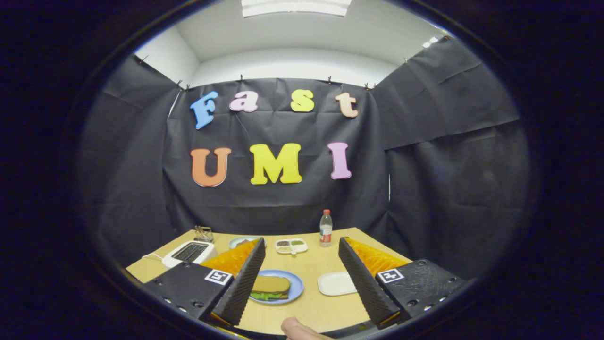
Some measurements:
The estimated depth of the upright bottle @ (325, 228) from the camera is 27.1 in.
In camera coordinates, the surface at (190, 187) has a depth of 33.7 in.
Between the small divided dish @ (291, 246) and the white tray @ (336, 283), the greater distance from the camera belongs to the small divided dish.
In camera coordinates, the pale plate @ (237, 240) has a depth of 26.9 in.
